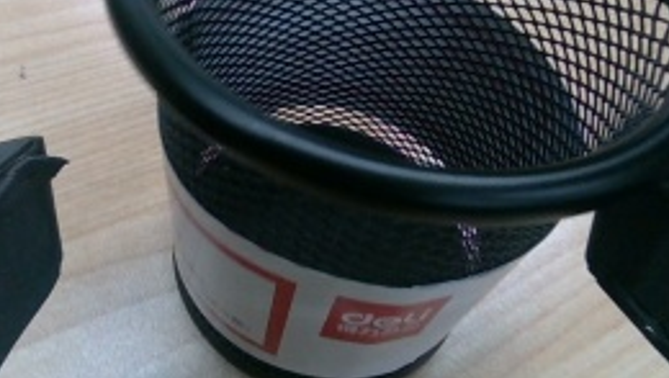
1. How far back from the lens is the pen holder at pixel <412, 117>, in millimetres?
Somewhere near 163 millimetres.
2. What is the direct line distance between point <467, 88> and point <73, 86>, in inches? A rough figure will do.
It comes to 5 inches.
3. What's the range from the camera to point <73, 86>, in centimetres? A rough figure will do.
Around 18 centimetres.
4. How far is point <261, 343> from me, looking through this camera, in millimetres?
It's 122 millimetres away.
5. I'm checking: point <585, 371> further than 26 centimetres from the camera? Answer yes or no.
no
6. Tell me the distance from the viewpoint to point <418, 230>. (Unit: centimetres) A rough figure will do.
It's 7 centimetres away.
